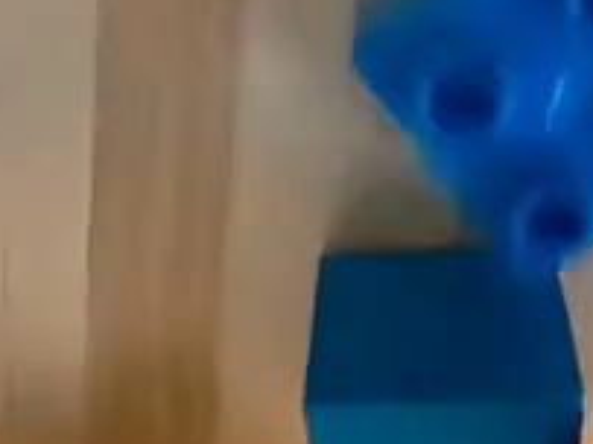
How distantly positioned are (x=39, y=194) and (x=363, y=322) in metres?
0.044

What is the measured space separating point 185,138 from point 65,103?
0.013 metres

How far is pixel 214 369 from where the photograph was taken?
136 mm

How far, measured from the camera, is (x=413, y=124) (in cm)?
9.0

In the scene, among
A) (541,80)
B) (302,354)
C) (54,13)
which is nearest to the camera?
(541,80)

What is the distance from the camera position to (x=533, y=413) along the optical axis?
0.310 feet

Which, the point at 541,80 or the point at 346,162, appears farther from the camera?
the point at 346,162

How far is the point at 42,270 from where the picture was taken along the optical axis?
5.15 inches

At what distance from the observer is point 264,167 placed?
0.395ft

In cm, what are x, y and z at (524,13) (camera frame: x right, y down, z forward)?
(2.0, -1.8, 8.4)

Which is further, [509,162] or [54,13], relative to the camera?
[54,13]

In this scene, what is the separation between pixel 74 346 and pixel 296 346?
0.029 m

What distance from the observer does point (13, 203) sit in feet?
0.414

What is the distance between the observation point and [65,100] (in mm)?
119

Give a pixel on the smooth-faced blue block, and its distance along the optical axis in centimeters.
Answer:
[538,439], 9.6 centimeters

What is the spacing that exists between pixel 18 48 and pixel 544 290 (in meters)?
0.064

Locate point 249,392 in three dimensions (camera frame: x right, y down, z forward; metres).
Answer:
(-0.006, 0.024, 0.138)

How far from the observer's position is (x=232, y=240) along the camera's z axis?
0.126 metres
